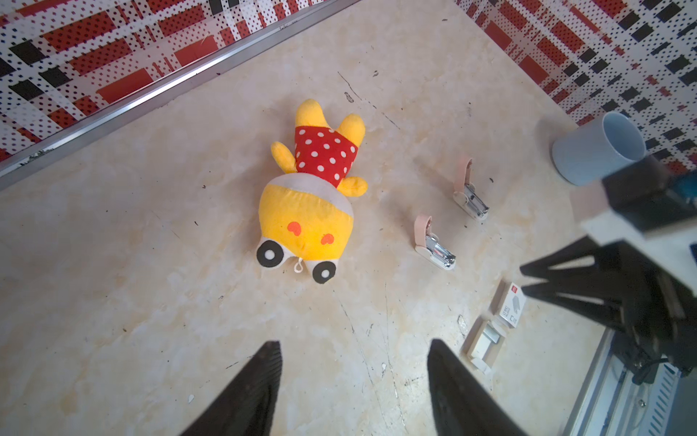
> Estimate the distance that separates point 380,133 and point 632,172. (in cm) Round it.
about 31 cm
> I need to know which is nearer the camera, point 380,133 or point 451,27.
point 380,133
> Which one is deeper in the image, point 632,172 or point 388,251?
point 388,251
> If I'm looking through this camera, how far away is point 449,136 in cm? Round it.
about 45 cm
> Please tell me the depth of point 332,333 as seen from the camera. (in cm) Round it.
about 32 cm
